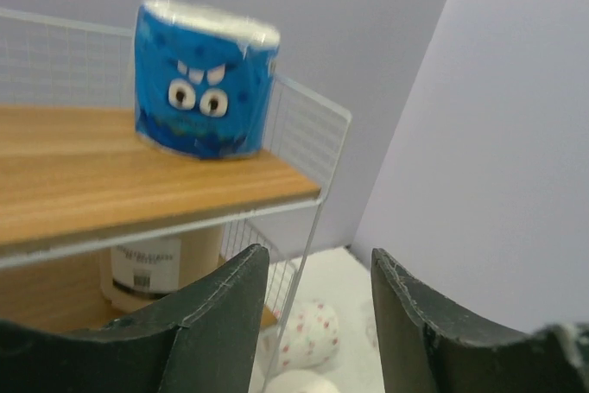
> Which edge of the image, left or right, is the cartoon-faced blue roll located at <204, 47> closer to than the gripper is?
left
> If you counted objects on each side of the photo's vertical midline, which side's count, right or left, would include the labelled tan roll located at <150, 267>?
left
